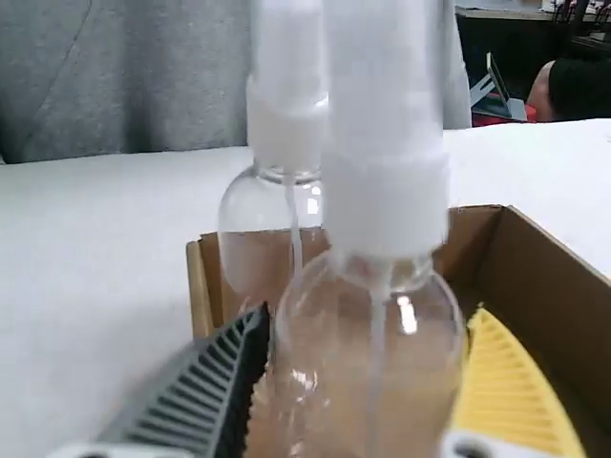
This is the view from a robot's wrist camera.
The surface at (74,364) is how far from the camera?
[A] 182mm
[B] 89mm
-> A
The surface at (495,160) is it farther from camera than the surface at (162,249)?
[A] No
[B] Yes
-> B
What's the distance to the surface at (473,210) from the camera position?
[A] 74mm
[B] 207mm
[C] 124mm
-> B
